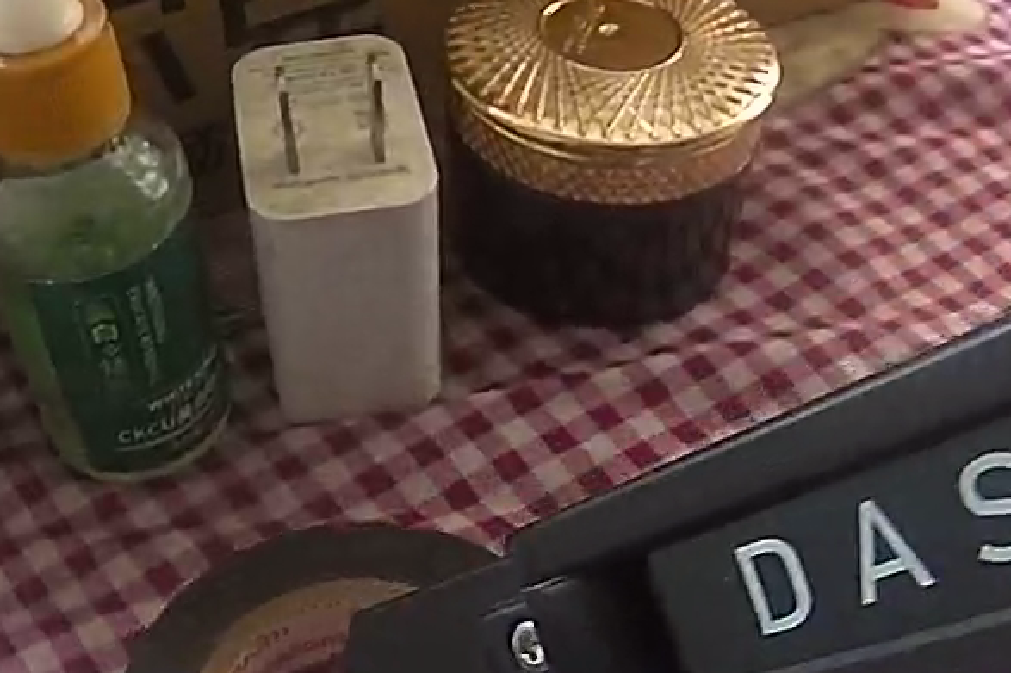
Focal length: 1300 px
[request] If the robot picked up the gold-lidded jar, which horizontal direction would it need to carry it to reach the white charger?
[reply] left
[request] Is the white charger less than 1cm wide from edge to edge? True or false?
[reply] false
